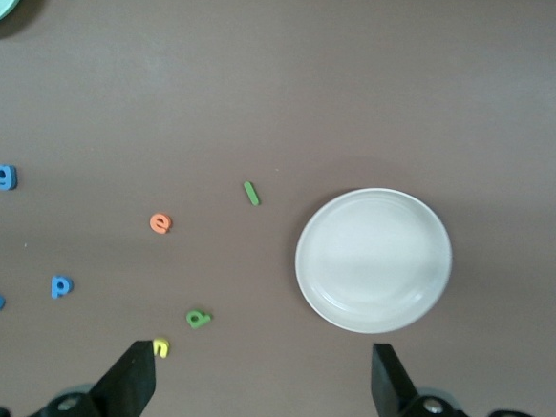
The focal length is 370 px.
<question>Distance from the beige plate near (374,260) to pixel (543,214)?</question>
<answer>Roughly 225 millimeters.</answer>
<question>In terms of depth, which comes first from the camera: pixel (407,410) or the beige plate near (374,260)?</question>
<answer>Pixel (407,410).</answer>
<question>Find the distance between pixel (529,36) and the camera.</question>
<answer>Roughly 425 millimeters.</answer>
<question>Depth of pixel (401,334) from the viewer?</question>
<answer>Roughly 515 millimeters.</answer>
<question>Determine whether pixel (543,214) is located at a distance greater than 800 millimeters from the camera.</question>
<answer>No.</answer>
<question>What's the camera depth reading for pixel (70,251)?</question>
<answer>Roughly 526 millimeters.</answer>
